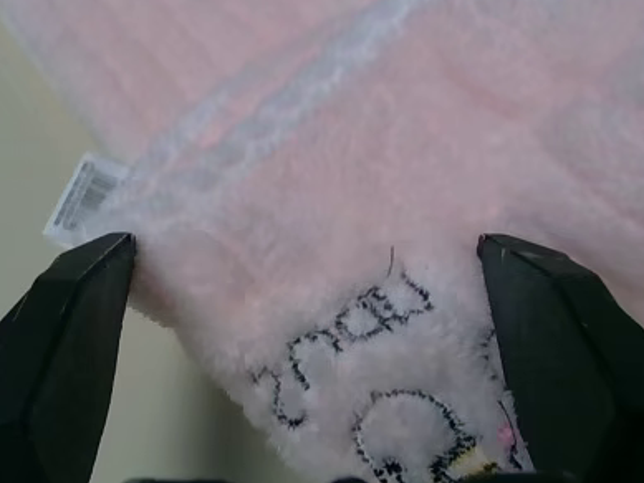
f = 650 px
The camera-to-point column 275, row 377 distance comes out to 10.7cm.
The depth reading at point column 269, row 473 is 13.6cm.
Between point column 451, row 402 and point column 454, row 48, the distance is 7.4cm.
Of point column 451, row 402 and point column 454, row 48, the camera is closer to point column 451, row 402.
